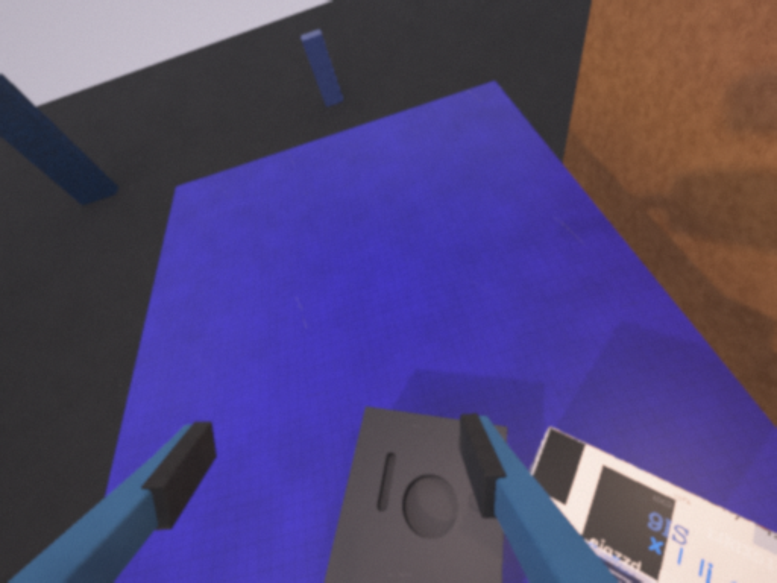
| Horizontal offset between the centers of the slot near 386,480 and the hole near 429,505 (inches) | 1.6 inches |
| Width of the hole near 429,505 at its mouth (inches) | 1.8 inches |
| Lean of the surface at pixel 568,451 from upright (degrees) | 90 deg |
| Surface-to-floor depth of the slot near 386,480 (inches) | 0.4 inches |
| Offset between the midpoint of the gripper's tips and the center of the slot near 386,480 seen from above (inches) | 1.5 inches |
